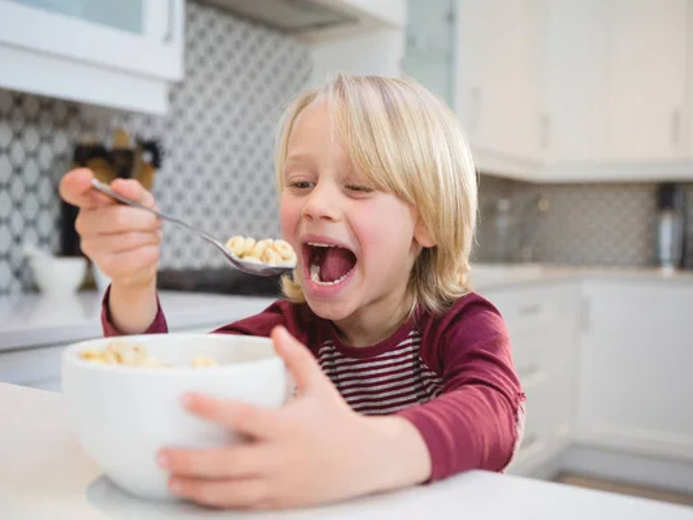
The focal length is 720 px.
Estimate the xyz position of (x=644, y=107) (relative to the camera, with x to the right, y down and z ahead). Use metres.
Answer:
(1.37, -0.70, 3.28)

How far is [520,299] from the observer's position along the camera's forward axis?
102 inches

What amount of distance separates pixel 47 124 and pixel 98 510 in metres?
1.63

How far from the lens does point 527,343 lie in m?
2.66

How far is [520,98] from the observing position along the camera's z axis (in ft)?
11.0

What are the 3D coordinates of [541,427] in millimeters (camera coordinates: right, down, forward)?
(754, 646, 2762)

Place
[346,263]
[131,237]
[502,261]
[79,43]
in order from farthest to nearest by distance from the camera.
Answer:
[502,261] → [79,43] → [346,263] → [131,237]

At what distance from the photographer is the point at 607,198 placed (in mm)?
3693

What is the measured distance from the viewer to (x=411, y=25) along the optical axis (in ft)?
8.56

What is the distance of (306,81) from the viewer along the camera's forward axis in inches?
105

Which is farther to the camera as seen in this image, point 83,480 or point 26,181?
point 26,181

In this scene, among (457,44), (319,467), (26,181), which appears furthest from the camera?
(457,44)

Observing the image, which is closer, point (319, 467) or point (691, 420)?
point (319, 467)

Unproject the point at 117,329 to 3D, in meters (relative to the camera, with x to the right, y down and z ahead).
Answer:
(-0.27, 0.08, 0.84)

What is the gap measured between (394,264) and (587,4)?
2981 millimetres

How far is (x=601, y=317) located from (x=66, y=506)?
9.59 ft

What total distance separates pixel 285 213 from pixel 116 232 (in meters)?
0.28

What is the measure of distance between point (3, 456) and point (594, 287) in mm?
2887

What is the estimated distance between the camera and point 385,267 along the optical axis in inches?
36.3

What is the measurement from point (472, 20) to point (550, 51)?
795 mm

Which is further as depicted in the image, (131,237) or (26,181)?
(26,181)

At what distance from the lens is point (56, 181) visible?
1.86 metres

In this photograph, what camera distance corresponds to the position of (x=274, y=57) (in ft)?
8.40
